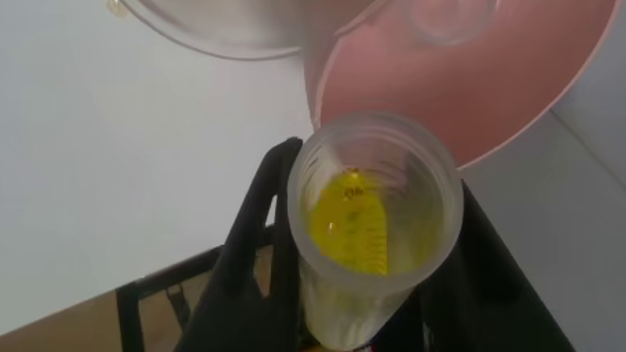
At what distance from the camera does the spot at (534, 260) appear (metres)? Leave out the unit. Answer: 0.402
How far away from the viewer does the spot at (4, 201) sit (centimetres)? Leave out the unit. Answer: 25.6
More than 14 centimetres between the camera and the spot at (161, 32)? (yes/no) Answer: yes
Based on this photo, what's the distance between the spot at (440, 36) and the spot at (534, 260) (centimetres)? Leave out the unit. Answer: 25.0
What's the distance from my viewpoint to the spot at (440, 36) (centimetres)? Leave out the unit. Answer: 25.6
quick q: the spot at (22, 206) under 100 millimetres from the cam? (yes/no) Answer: no
